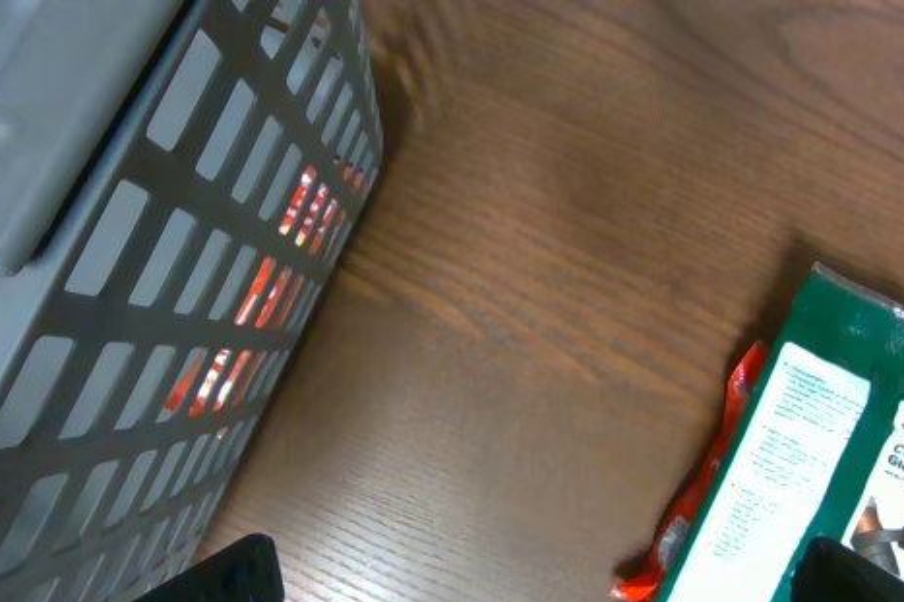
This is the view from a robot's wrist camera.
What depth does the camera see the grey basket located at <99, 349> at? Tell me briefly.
The grey basket located at <99, 349> sits about 0.146 m away.
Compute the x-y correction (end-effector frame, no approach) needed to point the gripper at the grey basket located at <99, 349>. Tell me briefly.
Correction is 0.101 m to the left and 0.008 m up.
